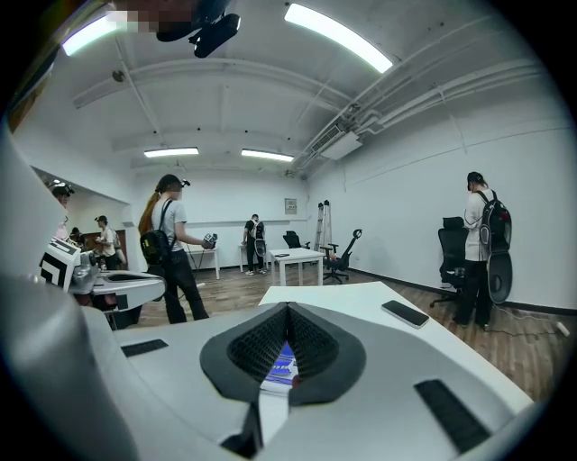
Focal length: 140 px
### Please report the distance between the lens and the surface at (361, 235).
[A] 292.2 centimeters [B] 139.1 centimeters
A

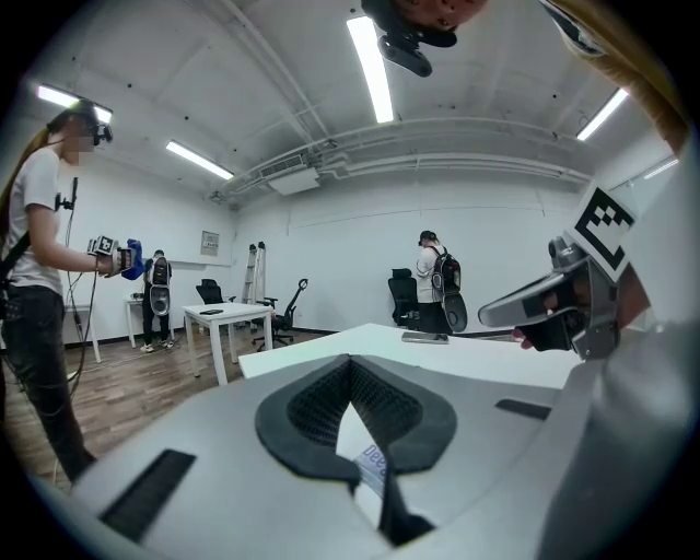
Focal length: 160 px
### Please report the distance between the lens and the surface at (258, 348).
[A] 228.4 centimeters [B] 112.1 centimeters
A

